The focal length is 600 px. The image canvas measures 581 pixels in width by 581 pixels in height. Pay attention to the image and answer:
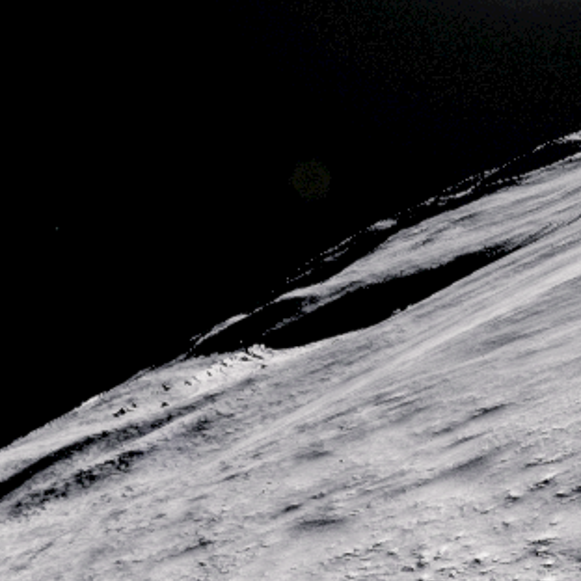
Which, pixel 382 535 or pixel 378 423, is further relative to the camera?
pixel 378 423

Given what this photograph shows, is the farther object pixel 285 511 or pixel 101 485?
pixel 101 485

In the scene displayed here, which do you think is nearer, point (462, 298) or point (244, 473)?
point (244, 473)

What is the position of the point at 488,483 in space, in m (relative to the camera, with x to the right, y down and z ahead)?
(1.58, 1.57, 4.93)

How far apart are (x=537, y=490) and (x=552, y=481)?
123 millimetres

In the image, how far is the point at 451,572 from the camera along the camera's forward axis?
11.6 feet

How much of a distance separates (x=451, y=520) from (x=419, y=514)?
0.52 metres

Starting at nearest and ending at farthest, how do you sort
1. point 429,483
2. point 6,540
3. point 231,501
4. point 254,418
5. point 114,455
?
point 429,483 < point 231,501 < point 6,540 < point 254,418 < point 114,455

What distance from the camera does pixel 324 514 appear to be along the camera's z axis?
644 centimetres

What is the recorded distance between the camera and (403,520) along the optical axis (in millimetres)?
4978

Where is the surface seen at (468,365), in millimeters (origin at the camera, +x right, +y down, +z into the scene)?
(3618, 1595, 12612)

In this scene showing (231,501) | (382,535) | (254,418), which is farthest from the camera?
(254,418)

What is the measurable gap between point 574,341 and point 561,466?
229 inches

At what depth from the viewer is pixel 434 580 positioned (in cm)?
353

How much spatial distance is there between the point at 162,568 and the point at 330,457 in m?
3.14

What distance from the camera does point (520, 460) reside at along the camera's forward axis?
198 inches

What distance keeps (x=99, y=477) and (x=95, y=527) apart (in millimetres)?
50731

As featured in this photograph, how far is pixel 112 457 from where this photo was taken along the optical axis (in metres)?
68.1

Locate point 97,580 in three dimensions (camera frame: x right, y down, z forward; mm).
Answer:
(-2776, 4156, 8272)

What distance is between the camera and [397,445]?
27.0 feet

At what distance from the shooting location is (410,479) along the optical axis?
630 cm

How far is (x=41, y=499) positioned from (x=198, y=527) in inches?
2461

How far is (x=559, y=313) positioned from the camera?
14.1m
